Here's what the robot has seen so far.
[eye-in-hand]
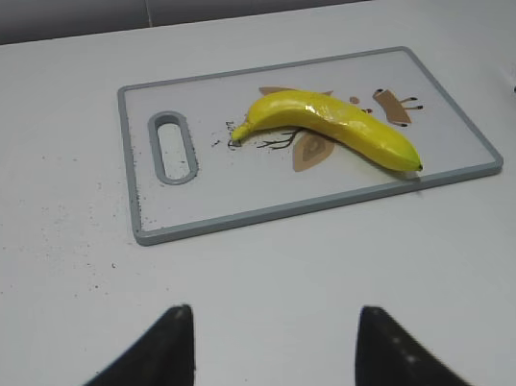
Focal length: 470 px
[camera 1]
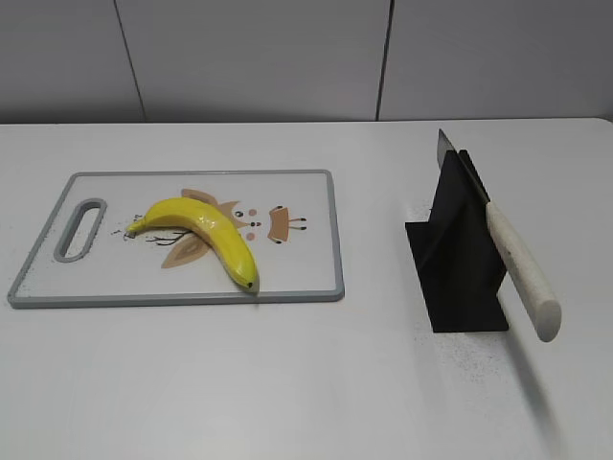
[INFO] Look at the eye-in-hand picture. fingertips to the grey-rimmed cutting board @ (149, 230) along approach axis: 0.290 m
